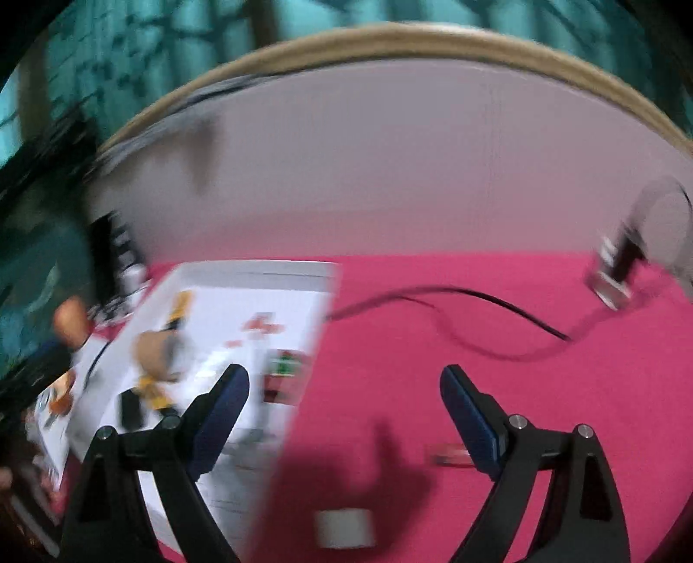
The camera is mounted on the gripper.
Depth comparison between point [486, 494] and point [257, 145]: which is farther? Point [257, 145] is further.
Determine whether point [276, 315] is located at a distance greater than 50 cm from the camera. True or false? False.
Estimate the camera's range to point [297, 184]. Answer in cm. 31.2 cm from the camera.
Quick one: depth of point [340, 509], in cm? The depth is 14.5 cm.
